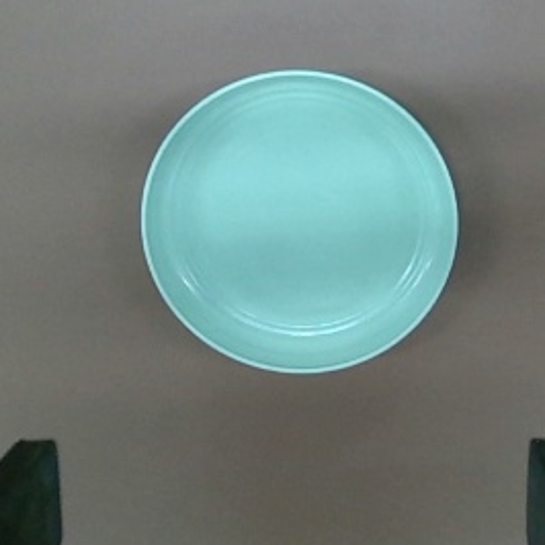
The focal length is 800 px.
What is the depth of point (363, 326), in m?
0.524
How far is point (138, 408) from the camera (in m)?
0.552
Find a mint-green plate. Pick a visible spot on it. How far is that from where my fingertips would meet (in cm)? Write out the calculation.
Where the fingertips would meet: pixel (296, 456), depth: about 16.4 cm
Mint-green plate: pixel (302, 210), depth: about 51.7 cm
Ahead = object depth - fingertip depth = 51.7 - 16.4 = 35.3 cm
Right of the fingertips: about -1.8 cm
Down from the fingertips: about -2.8 cm
Straight-line distance = sqrt(ahead^2 + right^2 + down^2) = sqrt(35.3^2 + (-1.8)^2 + (-2.8)^2) = 35.5 cm
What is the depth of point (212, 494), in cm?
56.6
